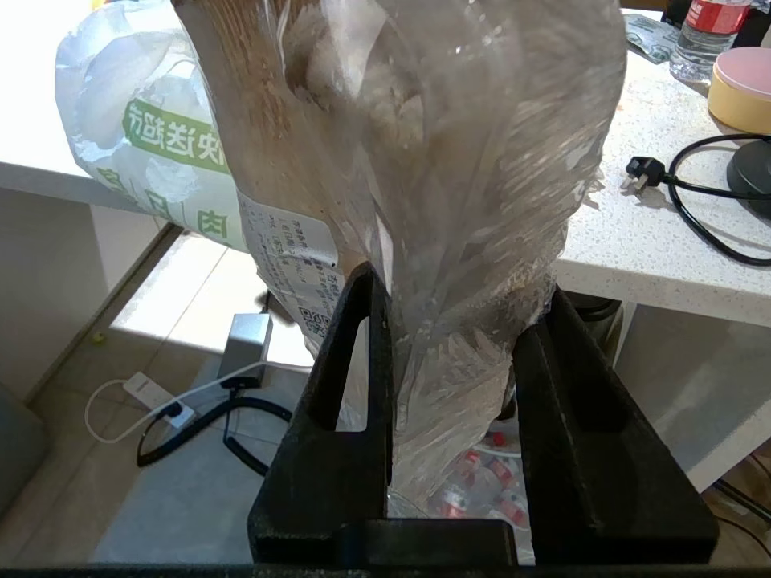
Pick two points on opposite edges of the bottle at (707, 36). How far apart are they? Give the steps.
Actual size: about 6.1 cm
Opposite edges: (681, 26), (730, 46)
Apparent size = sqrt((730 - 681)^2 + (46 - 26)^2) = 53 px
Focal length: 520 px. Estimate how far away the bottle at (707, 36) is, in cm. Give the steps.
Depth = focal length * actual size / apparent size = 520 * 6.1 / 53 = 59.8 cm
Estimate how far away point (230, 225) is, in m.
0.39
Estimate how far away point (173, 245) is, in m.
1.61
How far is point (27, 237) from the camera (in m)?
1.09
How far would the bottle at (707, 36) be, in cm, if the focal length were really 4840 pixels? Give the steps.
Depth = focal length * actual size / apparent size = 4840 * 6.1 / 53 = 557.1 cm
